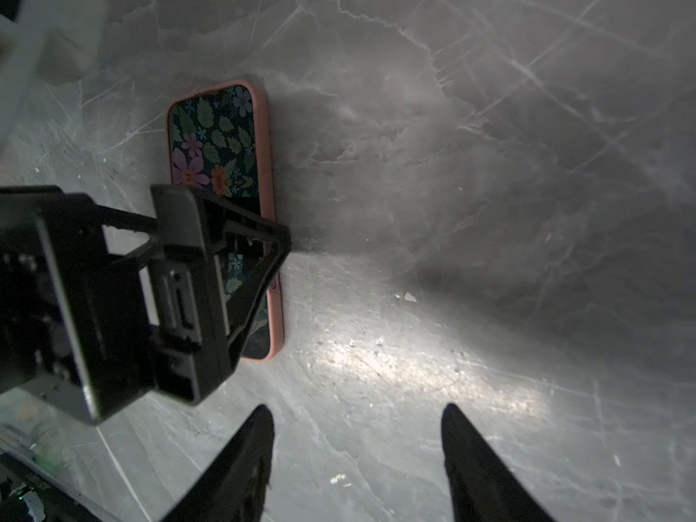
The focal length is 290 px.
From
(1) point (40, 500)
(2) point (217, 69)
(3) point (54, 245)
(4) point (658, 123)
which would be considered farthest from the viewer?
(1) point (40, 500)

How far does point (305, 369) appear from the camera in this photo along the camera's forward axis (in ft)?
0.58

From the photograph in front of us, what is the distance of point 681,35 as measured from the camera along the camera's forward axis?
0.09 m

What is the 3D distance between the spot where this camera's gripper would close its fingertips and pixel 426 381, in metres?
0.06

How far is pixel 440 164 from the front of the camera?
0.428ft

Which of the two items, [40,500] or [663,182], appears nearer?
[663,182]

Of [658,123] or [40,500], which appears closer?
[658,123]

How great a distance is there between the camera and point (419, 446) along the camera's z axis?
0.499 ft

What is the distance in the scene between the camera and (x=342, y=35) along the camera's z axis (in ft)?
0.46

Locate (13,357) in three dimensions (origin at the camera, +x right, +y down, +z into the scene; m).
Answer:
(-0.104, 0.028, 0.094)

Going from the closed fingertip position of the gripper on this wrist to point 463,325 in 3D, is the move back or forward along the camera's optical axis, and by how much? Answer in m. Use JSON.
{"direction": "forward", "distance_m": 0.039}

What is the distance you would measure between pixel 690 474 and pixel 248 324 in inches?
6.99

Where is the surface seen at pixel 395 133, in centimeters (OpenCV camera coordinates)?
(2.3, -5.7, 13.7)

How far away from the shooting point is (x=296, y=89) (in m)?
0.16

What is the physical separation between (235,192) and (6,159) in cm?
31.4

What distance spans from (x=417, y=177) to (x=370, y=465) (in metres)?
0.15

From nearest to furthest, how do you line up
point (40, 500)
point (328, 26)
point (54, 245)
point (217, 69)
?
point (54, 245) → point (328, 26) → point (217, 69) → point (40, 500)

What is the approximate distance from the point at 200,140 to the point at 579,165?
18.9 centimetres

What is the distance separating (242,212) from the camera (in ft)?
0.40

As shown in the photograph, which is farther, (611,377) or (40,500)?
(40,500)

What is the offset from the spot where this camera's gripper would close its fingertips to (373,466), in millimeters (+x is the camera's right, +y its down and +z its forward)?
(13, 59, 69)

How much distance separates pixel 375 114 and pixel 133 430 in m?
0.31

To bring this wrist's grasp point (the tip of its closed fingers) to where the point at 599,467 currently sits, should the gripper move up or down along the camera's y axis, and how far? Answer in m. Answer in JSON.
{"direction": "down", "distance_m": 0.032}

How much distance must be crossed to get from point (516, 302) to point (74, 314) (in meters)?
0.15

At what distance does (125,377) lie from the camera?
0.10m

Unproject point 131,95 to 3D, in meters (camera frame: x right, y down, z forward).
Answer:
(-0.156, -0.112, 0.211)

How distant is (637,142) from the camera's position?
10.2cm
